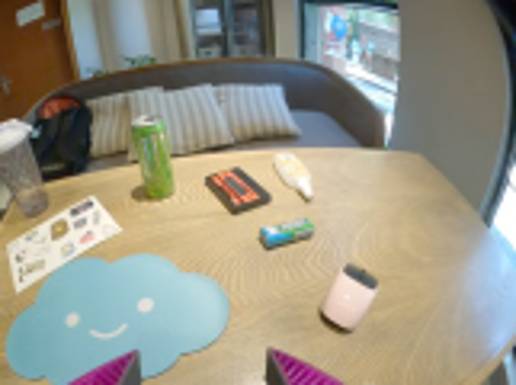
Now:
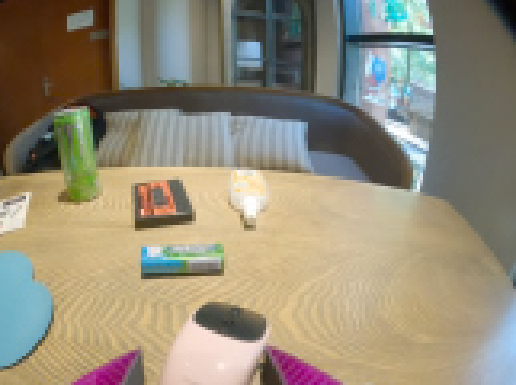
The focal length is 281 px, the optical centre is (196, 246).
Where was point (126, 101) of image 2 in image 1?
[105, 85]
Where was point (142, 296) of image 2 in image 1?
[275, 262]
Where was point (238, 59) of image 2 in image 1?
[197, 27]
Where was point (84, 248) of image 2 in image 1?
[205, 237]
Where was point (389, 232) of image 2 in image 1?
[390, 191]
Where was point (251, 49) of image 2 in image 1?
[209, 17]
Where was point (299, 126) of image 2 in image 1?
[277, 90]
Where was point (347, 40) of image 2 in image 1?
[305, 1]
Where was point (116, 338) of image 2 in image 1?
[280, 293]
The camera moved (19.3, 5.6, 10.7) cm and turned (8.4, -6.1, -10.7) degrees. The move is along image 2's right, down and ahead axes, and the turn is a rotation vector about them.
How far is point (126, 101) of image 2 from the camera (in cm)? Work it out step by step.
Match in image 1: (105, 85)
Lens distortion: too large to triangulate
Estimated depth ≈ 140.2 cm
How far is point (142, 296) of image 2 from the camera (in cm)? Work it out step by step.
Match in image 1: (275, 262)
Lens distortion: small
Without the rotation = (275, 262) rotated by (-8.4, 6.1, 10.7) degrees = (302, 323)
Parallax in x = 302 - 142 = 160 px
Pixels from centre = 302 - 196 = 106 px
Depth = (focal length · move right - pixels from centre · move ahead) / parallax = (281 · 19.3 - 106 · 10.7) / 160 = (5423.3 - 1134.2) / 160 = 4289.1 / 160 = 26.8 cm
